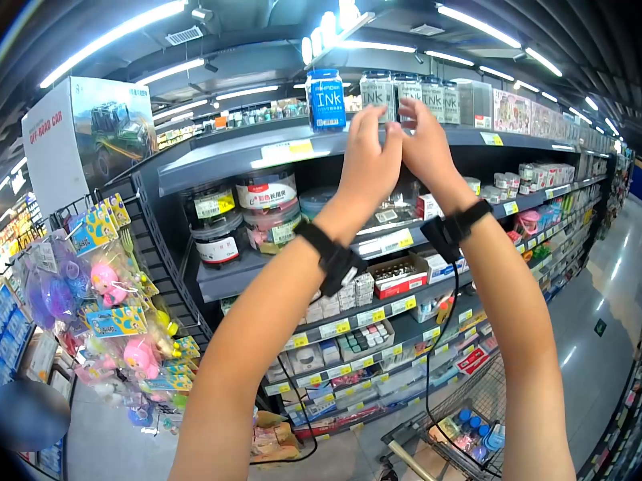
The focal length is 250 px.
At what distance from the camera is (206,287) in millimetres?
450

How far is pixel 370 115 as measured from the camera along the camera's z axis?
0.969 ft

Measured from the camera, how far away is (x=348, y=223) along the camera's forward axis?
0.27m

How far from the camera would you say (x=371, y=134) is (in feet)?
0.91

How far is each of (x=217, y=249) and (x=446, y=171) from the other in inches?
16.25

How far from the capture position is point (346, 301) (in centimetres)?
65.5

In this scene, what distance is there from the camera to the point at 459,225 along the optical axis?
25.8 centimetres

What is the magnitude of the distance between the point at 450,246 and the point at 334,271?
162 millimetres

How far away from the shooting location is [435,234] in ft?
1.04

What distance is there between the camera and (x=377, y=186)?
0.28 m

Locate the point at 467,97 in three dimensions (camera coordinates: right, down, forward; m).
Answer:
(0.374, -0.372, 0.479)

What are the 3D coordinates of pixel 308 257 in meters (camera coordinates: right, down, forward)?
(-0.013, 0.018, 0.266)

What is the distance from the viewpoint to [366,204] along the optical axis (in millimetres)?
274

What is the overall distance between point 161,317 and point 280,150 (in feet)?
1.20

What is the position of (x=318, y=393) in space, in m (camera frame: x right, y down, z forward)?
(-0.017, 0.612, 0.858)
